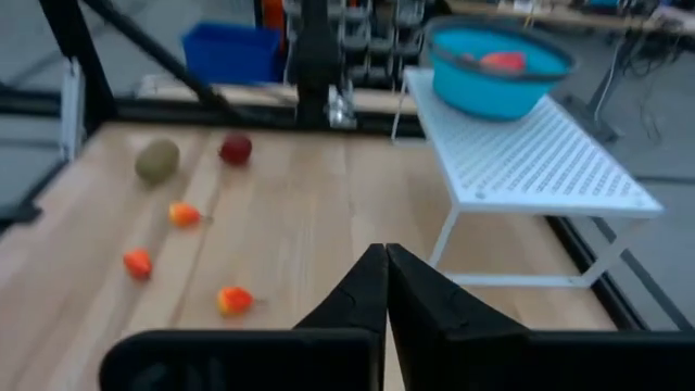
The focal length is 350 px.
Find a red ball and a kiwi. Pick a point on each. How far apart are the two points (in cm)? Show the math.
Red ball: at (235, 151), depth ≈ 53.6 cm
Kiwi: at (158, 158), depth ≈ 49.7 cm
Offset in the image plane ≈ 9.9 cm
Depth offset = 53.6 − 49.7 = 3.9 cm
Distance = √(offset in the image plane² + depth offset²) = √(9.9² + 3.9²) = 10.6 cm
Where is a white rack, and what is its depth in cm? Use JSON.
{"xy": [525, 166], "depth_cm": 38.6}
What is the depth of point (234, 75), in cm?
211.7
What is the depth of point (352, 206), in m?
0.509
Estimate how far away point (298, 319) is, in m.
0.372
